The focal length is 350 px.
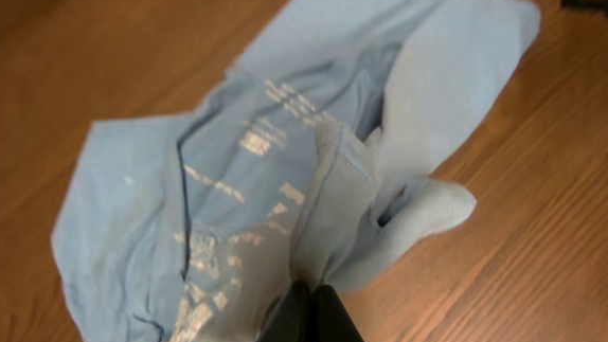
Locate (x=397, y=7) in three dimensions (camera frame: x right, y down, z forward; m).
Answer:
(0.108, -0.187, 0.393)

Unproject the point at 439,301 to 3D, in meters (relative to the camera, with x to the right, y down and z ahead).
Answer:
(0.147, 0.142, 0.367)

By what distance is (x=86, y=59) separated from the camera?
39.4cm

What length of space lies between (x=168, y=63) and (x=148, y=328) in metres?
0.292

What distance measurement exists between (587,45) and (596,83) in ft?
0.150

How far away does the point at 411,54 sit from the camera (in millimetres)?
388

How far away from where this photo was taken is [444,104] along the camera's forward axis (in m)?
0.383

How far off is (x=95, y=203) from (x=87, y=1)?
231 millimetres

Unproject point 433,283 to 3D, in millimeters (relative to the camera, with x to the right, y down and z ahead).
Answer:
(142, 122, 368)

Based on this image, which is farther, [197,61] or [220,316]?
[197,61]

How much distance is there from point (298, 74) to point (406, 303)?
10.96 inches

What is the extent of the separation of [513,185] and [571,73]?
0.148 m

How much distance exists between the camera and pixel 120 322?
0.369m

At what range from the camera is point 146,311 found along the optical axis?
1.213 ft

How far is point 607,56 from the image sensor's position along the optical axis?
1.262 feet

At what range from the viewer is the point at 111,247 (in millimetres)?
376

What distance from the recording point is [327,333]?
0.065 m

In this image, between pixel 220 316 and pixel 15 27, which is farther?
pixel 15 27

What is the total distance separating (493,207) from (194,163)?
0.334 meters

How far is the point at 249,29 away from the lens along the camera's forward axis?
1.292 ft
